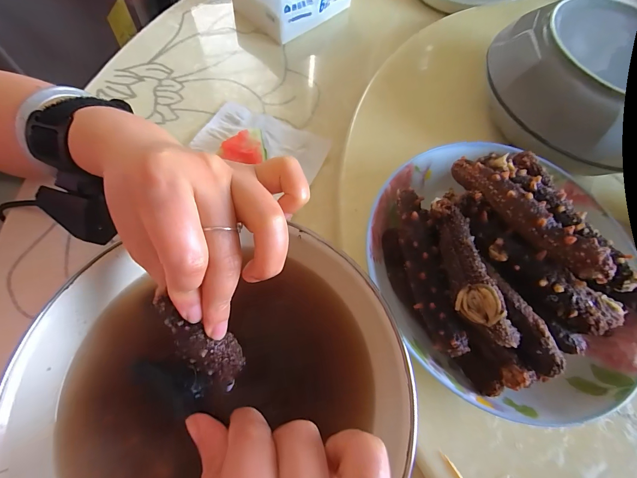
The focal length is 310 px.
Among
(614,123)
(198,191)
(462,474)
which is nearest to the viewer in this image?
(198,191)

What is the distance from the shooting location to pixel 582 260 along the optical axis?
0.175m

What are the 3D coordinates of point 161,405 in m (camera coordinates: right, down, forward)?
(-0.097, 0.103, 0.191)

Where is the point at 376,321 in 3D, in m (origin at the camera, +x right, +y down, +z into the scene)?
(0.036, 0.051, 0.191)

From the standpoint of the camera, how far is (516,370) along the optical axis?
17.9 centimetres

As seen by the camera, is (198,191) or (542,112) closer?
(198,191)

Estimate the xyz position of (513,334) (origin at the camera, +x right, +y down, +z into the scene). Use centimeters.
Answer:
(11.0, 5.4, 17.5)

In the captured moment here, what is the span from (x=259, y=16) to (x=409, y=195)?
1.050 ft

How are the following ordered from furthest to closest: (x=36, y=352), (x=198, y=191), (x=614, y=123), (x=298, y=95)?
(x=298, y=95), (x=614, y=123), (x=36, y=352), (x=198, y=191)

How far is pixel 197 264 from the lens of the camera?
0.138 metres

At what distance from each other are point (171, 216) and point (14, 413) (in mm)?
131

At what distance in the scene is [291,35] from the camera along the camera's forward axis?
38.6 centimetres

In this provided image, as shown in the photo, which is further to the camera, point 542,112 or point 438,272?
point 542,112

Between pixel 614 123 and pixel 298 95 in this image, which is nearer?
pixel 614 123

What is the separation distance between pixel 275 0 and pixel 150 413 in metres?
0.414

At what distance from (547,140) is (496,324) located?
0.583 ft

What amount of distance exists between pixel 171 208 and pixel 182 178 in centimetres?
1.5

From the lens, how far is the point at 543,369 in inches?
6.93

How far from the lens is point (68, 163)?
21.1 centimetres

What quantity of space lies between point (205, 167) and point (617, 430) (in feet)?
1.029

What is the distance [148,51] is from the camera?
36.1 cm

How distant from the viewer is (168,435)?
0.185 meters

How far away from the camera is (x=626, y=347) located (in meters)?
0.206
